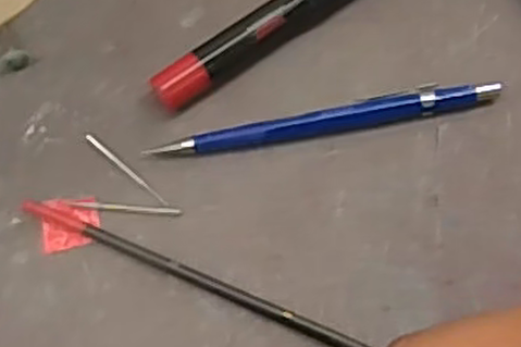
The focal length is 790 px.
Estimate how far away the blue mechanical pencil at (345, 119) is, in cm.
30.9
